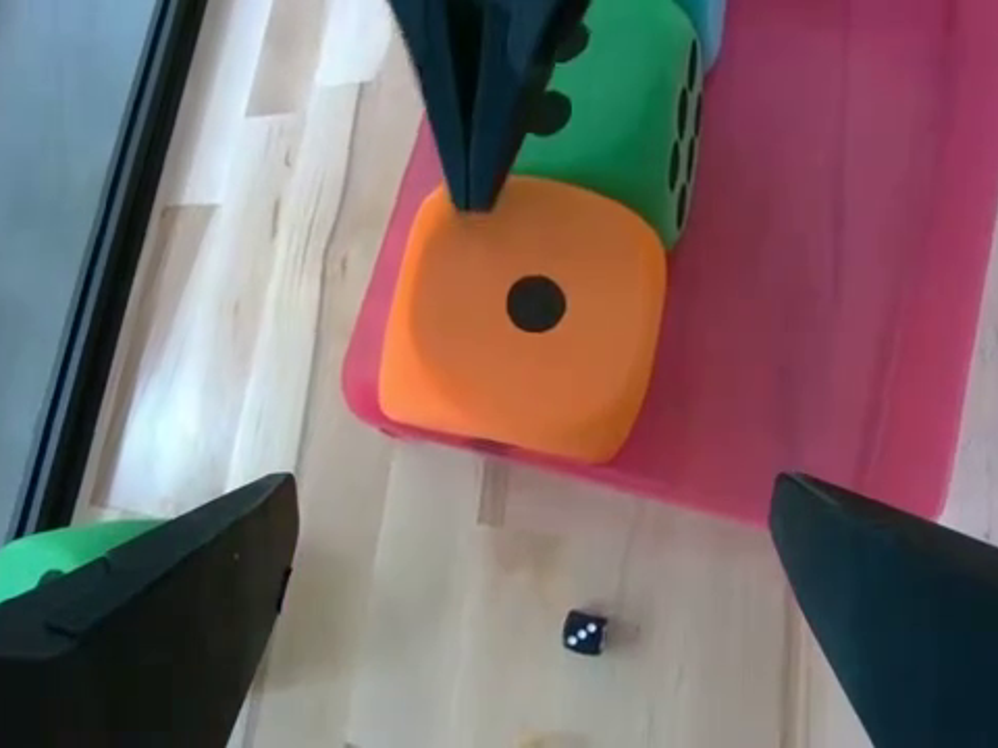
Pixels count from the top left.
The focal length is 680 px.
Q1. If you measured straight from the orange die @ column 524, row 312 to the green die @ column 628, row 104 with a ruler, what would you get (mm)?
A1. 75

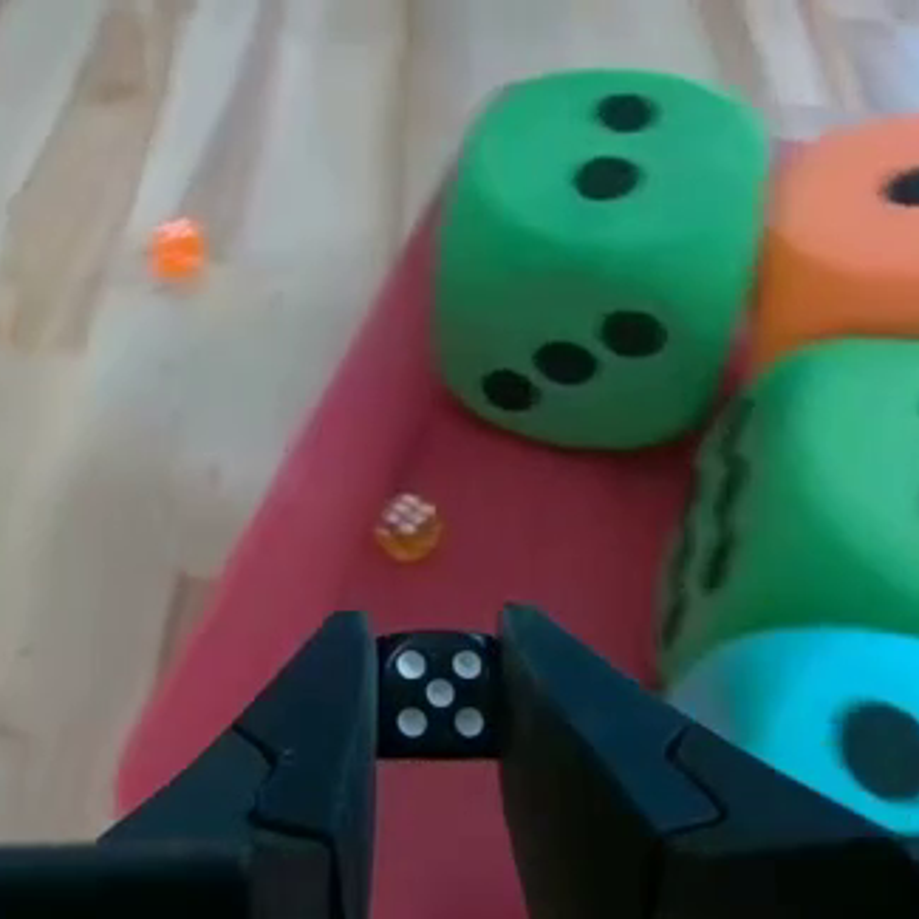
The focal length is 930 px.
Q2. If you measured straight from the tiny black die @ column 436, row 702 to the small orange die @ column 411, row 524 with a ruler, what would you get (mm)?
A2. 153

